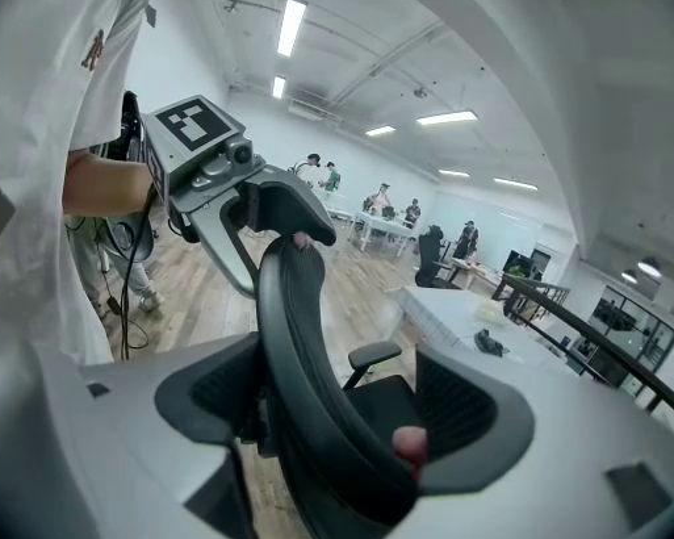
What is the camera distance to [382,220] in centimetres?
404.3

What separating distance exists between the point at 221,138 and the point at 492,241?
6488 mm

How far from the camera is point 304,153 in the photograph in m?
4.71

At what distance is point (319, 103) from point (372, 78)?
2097mm

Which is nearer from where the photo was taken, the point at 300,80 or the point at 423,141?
the point at 300,80

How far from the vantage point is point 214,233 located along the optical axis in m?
0.13

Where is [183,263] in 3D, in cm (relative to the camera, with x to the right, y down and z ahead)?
(-154.2, -2.3, 172.0)

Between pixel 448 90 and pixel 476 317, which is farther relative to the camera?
pixel 448 90

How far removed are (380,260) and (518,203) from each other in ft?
14.37

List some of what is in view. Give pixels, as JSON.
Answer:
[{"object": "backrest", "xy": [300, 334]}]

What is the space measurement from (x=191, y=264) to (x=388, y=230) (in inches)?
135.47

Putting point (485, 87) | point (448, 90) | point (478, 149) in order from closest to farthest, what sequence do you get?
point (485, 87)
point (448, 90)
point (478, 149)

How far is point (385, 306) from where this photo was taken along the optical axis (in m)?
2.35

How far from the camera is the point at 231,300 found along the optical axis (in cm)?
158.3

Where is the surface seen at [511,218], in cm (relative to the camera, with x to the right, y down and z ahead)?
(479.4, -125.1, 428.2)

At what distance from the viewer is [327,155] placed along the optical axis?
4.86 m

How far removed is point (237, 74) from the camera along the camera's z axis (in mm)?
2884

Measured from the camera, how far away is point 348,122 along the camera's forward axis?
455.6 centimetres
